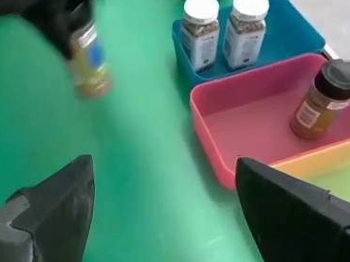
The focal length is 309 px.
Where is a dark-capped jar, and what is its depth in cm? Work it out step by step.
Pixel: (324, 96)
Edge pixels: (310, 88), (341, 110)
Span in the image = √((341 − 310)² + (110 − 88)²) = 38 px
True span ≈ 4.1 cm
Distance from the camera = focal length × true span ÷ span in the image = 309 × 4.1 ÷ 38 = 33.3 cm
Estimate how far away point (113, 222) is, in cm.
37.1
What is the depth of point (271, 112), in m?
0.43
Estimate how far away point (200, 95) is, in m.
0.40
